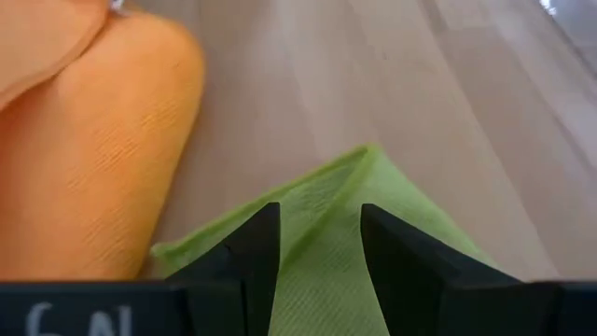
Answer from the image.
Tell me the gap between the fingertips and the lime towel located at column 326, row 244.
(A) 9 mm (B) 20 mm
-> B
